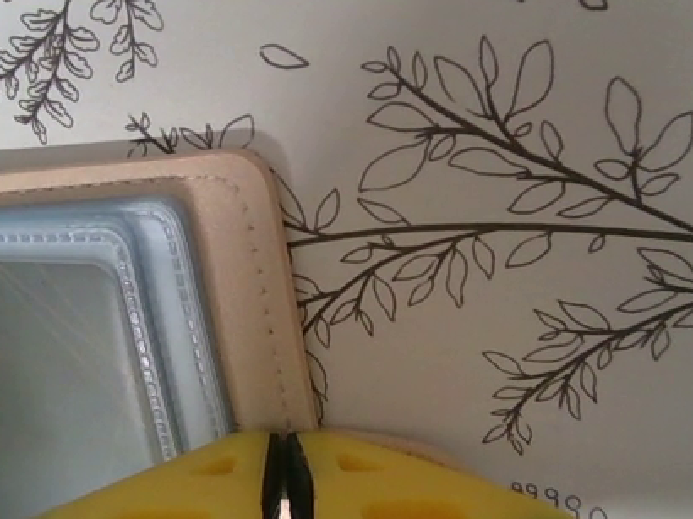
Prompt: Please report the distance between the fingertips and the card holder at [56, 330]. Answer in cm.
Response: 3.7

